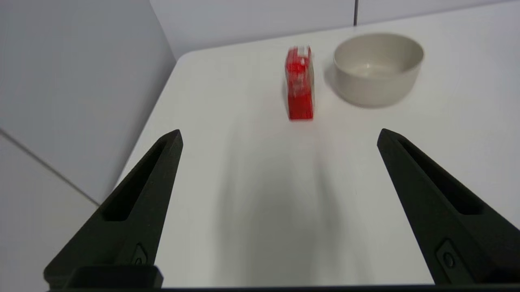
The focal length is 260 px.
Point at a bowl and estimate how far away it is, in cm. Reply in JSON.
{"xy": [378, 58], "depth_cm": 40.2}
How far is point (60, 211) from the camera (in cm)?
27.8
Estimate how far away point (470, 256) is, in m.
0.068
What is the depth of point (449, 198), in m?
0.084
